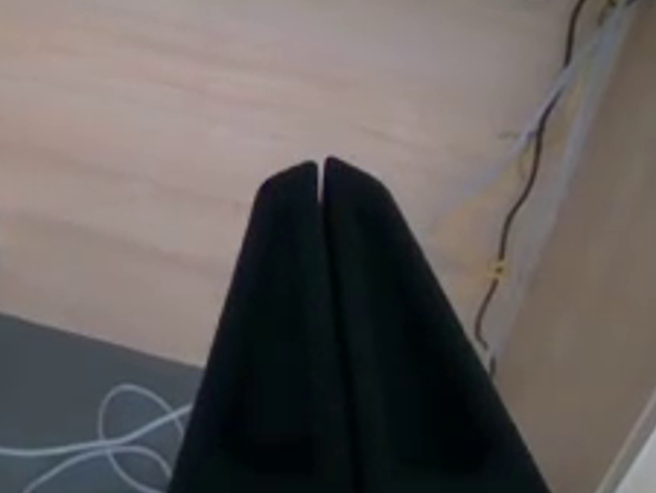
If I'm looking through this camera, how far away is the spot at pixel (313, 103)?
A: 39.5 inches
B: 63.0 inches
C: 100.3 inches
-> A: 39.5 inches
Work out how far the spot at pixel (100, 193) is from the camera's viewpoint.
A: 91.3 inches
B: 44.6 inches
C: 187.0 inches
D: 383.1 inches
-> B: 44.6 inches
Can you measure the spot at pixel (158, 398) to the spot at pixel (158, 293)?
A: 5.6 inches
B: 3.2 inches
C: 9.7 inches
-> A: 5.6 inches
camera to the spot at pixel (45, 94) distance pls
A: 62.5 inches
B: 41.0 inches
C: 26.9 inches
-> B: 41.0 inches
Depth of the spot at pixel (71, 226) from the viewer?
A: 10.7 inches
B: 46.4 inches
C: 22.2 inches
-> B: 46.4 inches
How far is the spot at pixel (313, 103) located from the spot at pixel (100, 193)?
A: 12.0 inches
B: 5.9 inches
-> A: 12.0 inches
